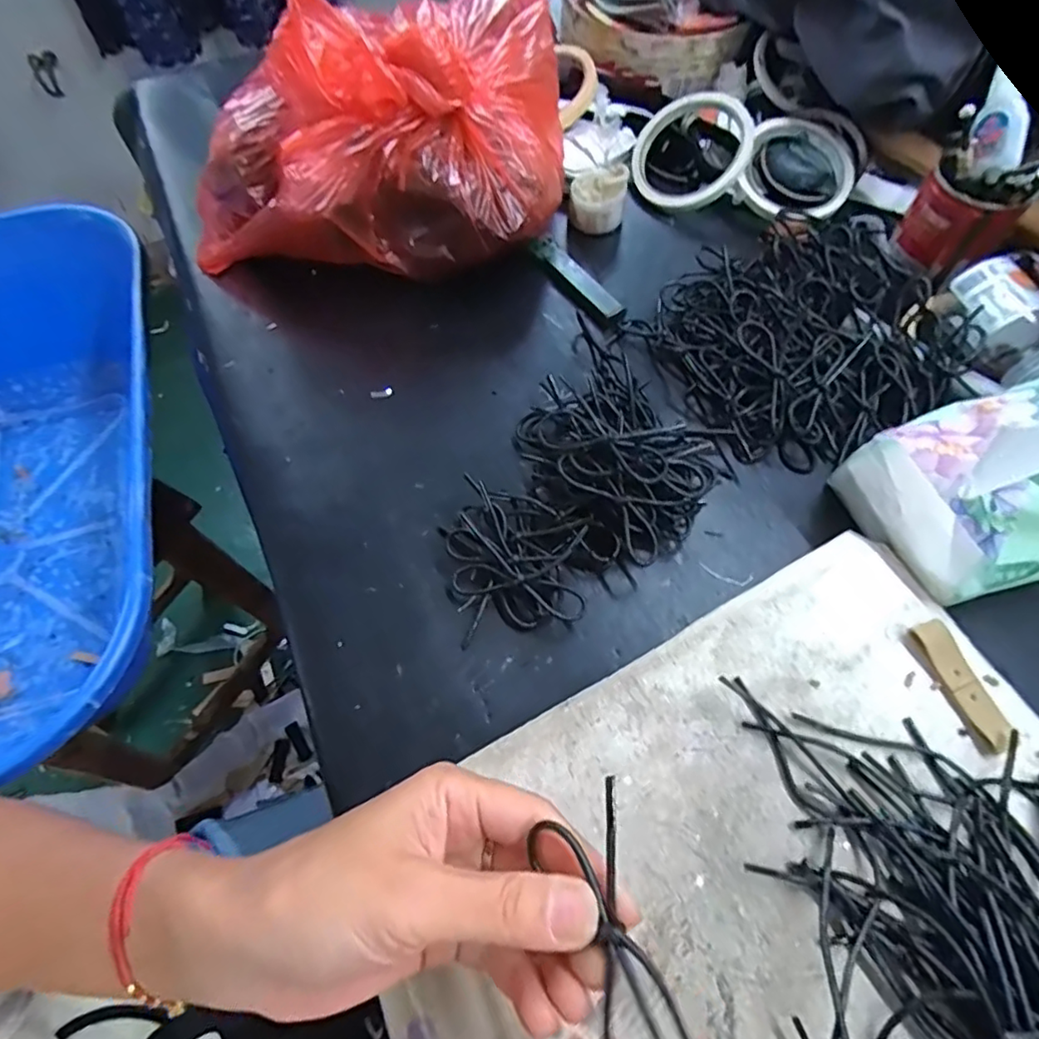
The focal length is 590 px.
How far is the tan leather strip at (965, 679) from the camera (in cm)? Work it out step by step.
Edge pixels: (921, 623), (1004, 751)
Real span ≈ 7.1 cm
Span in pixels = √((1004 − 921)² + (751 − 623)²) = 153 px
Distance = focal length × real span ÷ span in pixels = 590 × 7.1 ÷ 153 = 27.4 cm
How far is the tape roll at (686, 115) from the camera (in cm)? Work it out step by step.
Edge pixels: (632, 152), (753, 152)
Real span ≈ 9.5 cm
Span in pixels = 753 − 632 = 121 px
Distance = focal length × real span ÷ span in pixels = 590 × 9.5 ÷ 121 = 46.3 cm
